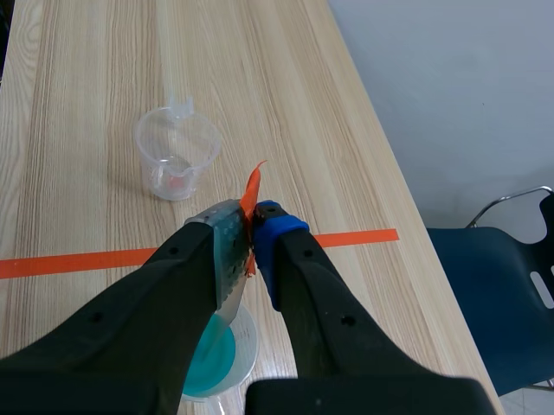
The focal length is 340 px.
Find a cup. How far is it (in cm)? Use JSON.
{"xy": [177, 140], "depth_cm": 48.6}
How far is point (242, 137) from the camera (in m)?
0.532
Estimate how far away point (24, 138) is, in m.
0.413
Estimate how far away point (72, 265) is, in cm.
36.5
